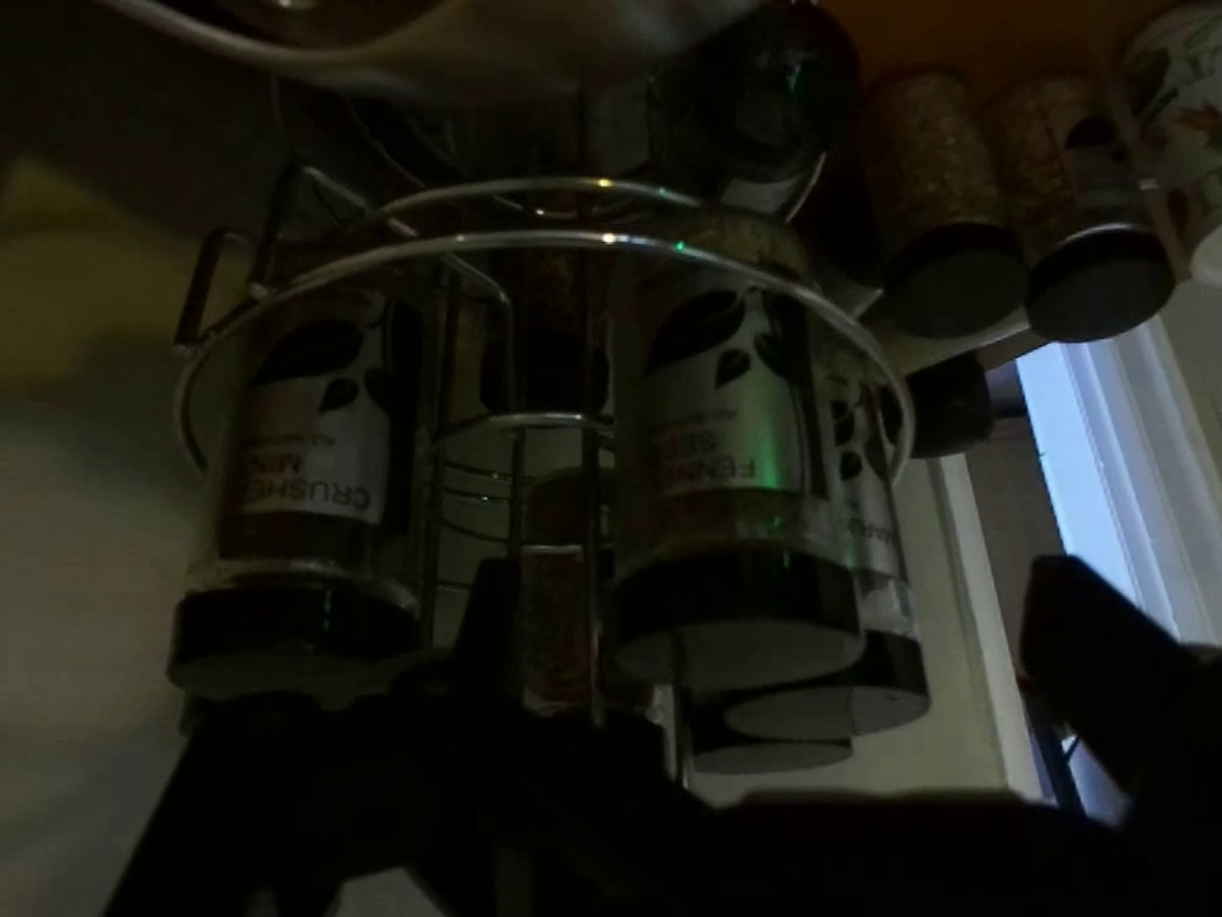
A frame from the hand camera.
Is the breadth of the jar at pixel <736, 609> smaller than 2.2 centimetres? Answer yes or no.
No.
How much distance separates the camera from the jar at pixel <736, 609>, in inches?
Around 5.9 inches.
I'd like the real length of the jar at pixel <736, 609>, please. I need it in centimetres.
My estimate is 7.7 centimetres.
